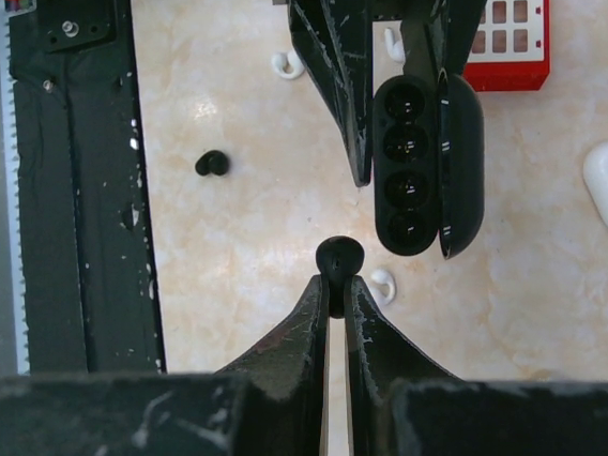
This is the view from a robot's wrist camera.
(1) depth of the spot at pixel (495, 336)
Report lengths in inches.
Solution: 12.6
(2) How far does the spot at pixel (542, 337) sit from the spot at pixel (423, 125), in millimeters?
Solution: 225
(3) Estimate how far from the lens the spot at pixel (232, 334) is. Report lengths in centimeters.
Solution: 37.2
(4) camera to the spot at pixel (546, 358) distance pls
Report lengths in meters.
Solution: 0.309
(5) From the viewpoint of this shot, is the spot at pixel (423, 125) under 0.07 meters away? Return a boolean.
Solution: false
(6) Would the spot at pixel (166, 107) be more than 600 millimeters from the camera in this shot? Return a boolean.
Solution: false
